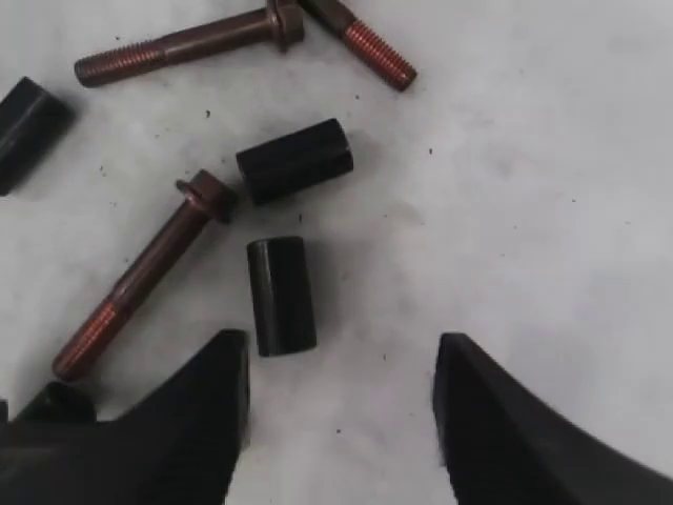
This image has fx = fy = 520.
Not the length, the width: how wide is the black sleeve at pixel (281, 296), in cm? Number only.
1.8

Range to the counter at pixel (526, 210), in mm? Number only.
176

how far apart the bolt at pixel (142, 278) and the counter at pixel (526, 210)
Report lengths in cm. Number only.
12.6

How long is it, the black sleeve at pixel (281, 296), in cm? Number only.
3.4

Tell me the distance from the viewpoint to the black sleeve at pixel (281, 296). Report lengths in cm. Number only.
15.6

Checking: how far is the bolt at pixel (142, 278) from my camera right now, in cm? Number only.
15.9

